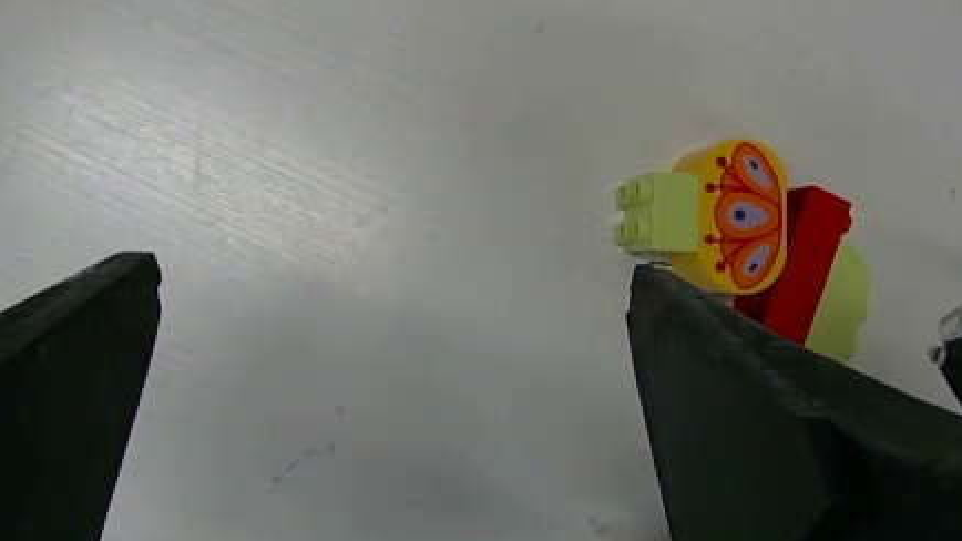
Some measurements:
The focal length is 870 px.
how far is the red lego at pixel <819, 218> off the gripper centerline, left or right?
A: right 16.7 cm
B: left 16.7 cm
A

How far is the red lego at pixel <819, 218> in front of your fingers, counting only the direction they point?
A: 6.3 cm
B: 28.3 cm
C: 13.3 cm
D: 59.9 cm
C

